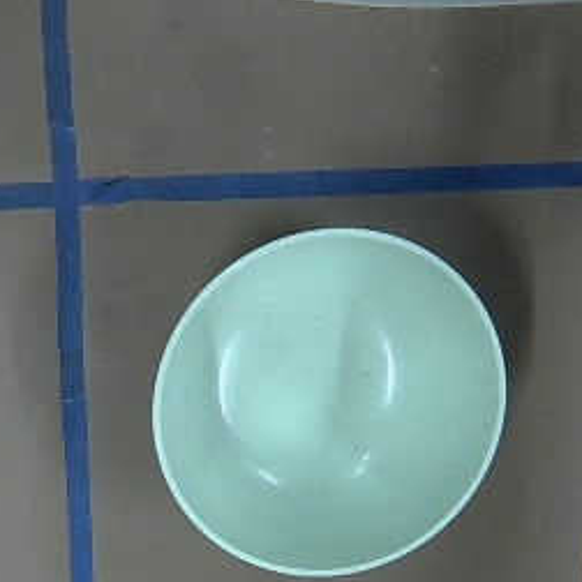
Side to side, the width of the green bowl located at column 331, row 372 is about 13 cm.
